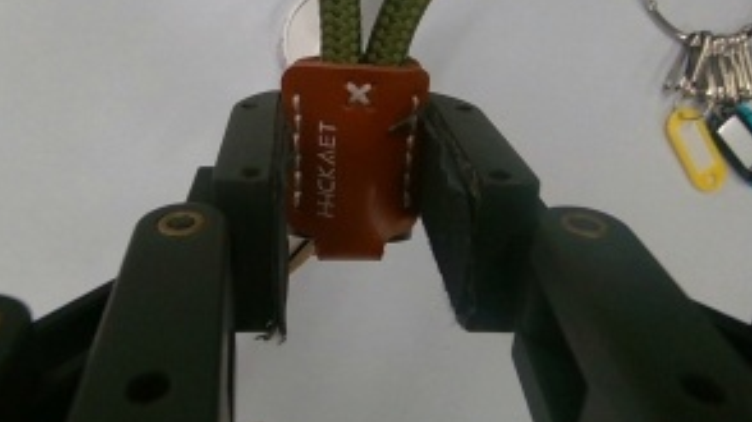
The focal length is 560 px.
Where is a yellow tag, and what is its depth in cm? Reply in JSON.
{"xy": [689, 129], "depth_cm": 29.5}
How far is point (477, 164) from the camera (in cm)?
8.1
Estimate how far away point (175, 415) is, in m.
0.048
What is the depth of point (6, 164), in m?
0.243
